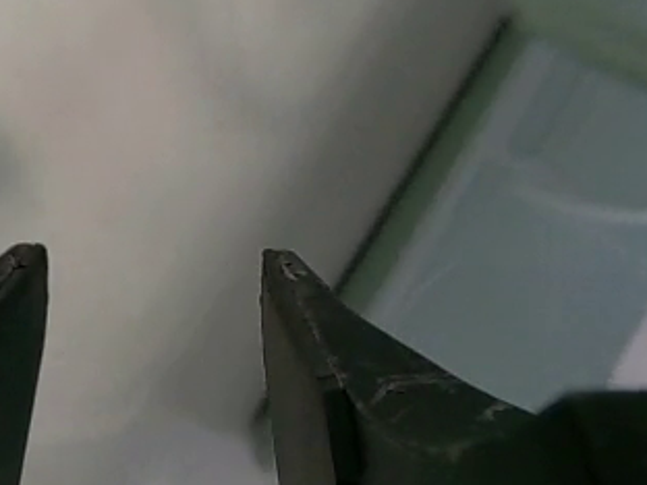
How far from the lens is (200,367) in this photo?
28.3 cm

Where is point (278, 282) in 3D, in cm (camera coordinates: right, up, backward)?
(-0.7, -0.6, -12.7)

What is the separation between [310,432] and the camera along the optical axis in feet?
0.31

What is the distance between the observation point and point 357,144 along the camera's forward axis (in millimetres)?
304

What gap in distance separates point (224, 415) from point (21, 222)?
180 mm

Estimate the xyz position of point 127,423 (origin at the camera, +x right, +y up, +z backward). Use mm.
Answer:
(-62, -57, -256)

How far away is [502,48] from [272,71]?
0.532 ft

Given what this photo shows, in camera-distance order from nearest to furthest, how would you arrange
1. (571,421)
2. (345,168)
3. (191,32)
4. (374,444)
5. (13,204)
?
(571,421)
(374,444)
(13,204)
(191,32)
(345,168)

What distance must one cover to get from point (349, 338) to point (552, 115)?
10.23 inches

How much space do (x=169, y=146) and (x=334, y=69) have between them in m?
0.08

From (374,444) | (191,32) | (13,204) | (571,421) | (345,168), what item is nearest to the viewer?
(571,421)

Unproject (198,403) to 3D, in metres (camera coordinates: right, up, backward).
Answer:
(-0.046, -0.058, -0.296)

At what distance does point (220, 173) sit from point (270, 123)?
0.02 metres

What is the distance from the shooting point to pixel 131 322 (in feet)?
0.74

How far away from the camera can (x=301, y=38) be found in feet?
0.75

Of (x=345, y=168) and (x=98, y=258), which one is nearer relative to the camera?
(x=98, y=258)

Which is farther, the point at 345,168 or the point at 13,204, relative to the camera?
the point at 345,168

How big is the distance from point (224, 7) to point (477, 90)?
0.591 ft

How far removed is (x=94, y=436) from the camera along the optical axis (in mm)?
240

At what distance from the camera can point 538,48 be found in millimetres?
347

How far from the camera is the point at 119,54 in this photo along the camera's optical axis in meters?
0.16

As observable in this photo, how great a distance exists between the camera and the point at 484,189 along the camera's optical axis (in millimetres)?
335
